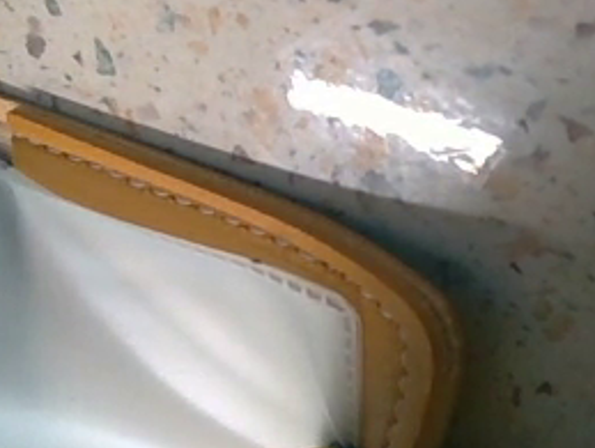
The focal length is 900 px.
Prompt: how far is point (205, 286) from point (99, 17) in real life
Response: 29 mm

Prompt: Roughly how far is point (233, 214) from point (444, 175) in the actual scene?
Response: 22 mm

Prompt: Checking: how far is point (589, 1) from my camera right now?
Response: 61 mm

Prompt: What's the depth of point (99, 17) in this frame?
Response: 90 mm

